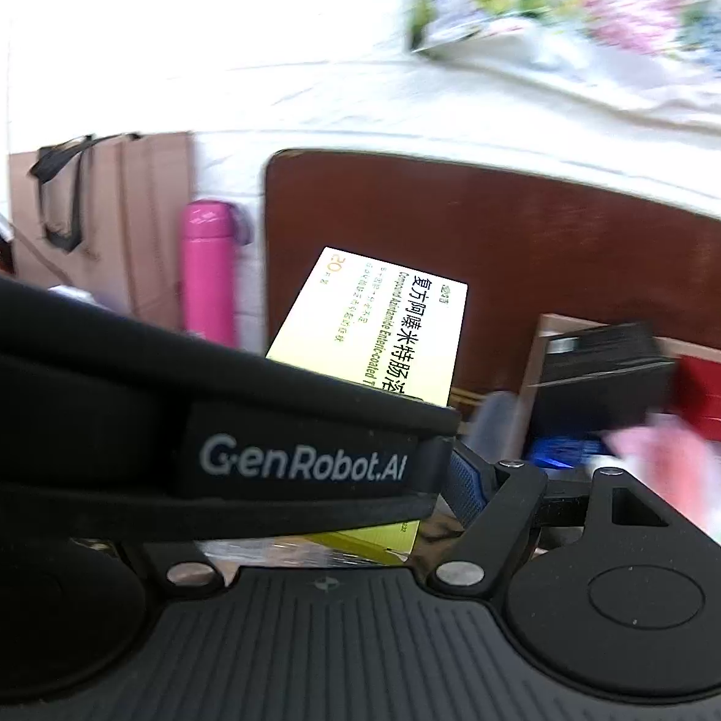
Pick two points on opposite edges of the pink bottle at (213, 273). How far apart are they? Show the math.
True size ~ 6.1 cm
Endpoints: (183, 273), (234, 273)
Size in the image = 234 - 183 = 51 px
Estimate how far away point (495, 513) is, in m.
0.075
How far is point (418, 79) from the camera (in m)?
0.386
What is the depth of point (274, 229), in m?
0.505
